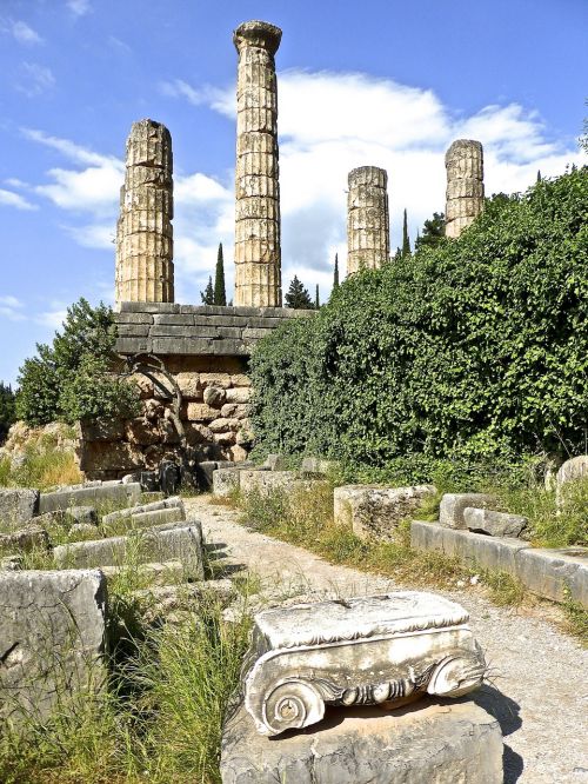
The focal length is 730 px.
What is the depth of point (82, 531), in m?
7.477
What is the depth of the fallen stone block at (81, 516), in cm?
843.4
